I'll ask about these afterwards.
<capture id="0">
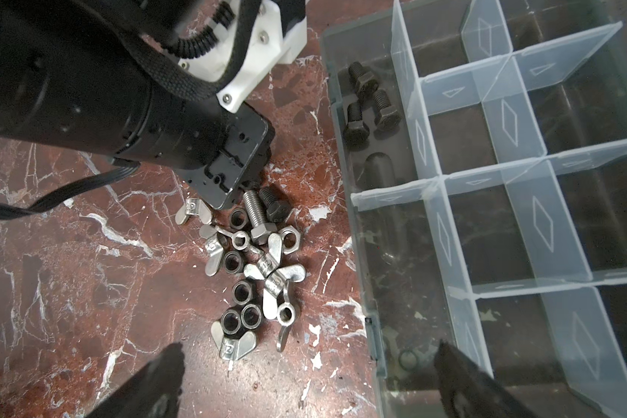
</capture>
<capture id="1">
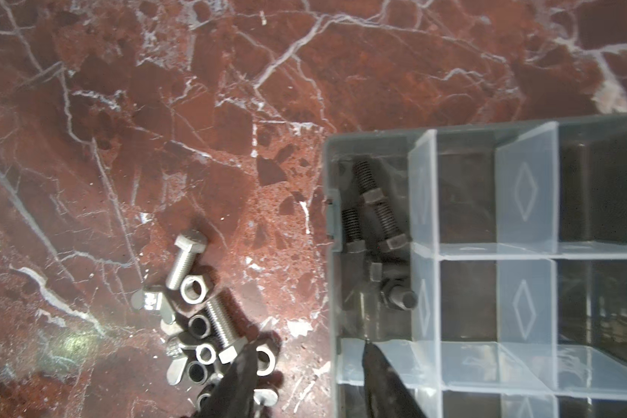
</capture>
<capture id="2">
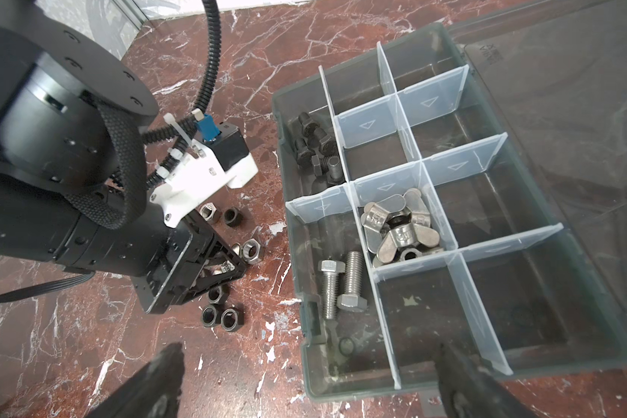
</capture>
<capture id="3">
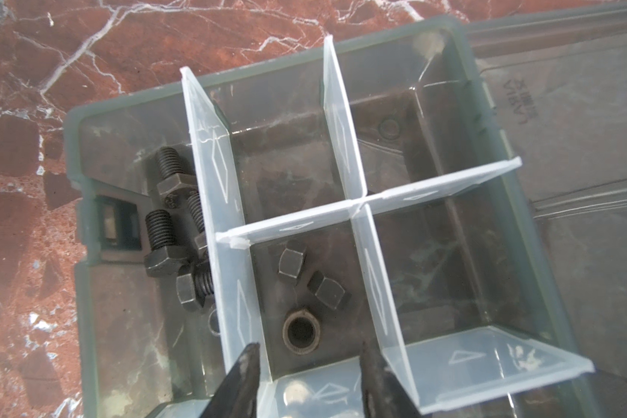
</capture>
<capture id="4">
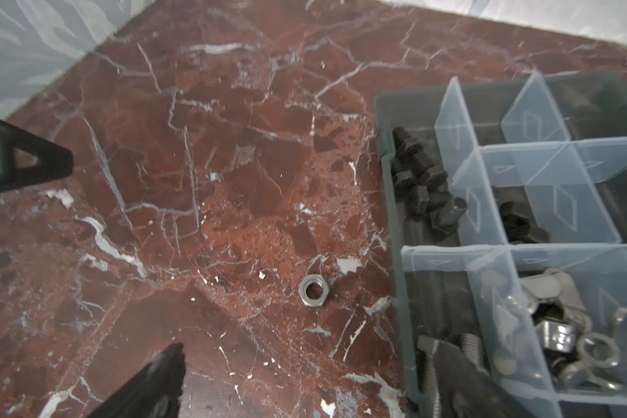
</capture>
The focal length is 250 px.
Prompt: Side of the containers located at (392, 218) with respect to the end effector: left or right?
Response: Right, no doubt.

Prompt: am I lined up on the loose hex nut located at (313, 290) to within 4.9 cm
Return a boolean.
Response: false

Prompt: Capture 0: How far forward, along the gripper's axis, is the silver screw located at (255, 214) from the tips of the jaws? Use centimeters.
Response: About 15.6 cm, forward only.

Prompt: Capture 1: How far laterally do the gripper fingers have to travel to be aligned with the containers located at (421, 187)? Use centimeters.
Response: My estimate is 8.0 cm to the right.

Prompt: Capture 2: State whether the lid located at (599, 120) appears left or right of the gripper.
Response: It's right for the lid located at (599, 120).

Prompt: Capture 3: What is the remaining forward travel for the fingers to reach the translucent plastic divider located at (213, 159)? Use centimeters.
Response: Around 5.7 cm to go.

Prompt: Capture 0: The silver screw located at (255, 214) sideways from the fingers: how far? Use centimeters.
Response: Should be 4.7 cm to the left.

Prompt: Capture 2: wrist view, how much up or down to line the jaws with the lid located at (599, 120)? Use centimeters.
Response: Nudge it 5.3 cm up.

